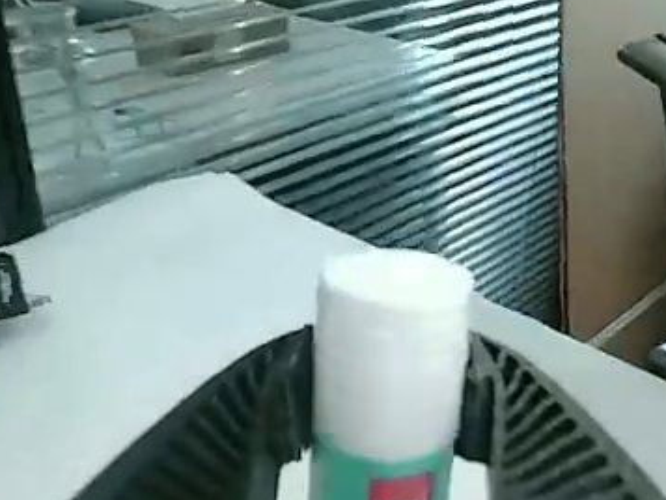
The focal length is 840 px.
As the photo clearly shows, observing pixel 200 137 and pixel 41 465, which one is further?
pixel 200 137

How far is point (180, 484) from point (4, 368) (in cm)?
46.0

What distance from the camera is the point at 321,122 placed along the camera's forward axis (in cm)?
85.5

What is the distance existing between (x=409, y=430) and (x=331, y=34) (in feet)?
2.465

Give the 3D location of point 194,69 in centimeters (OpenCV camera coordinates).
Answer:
(-11.9, -15.6, 74.0)

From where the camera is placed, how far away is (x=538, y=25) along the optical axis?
1.042 meters

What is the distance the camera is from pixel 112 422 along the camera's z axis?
47.4 centimetres

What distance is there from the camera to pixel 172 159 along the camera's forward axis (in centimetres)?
75.3

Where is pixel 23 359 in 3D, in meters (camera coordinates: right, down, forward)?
(-0.184, 0.065, 0.528)

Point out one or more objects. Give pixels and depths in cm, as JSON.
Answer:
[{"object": "glue stick", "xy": [387, 467], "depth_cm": 12.3}]

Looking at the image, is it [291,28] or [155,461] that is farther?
[291,28]

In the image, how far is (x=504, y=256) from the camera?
1146 mm

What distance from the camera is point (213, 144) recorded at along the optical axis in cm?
77.7

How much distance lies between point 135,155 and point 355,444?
636 millimetres

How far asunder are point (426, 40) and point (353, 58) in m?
0.104

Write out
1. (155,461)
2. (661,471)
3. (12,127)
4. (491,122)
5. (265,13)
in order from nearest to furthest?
(155,461) → (661,471) → (12,127) → (265,13) → (491,122)

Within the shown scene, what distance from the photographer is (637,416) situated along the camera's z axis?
45.2cm

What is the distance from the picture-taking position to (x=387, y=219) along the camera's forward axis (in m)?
0.963
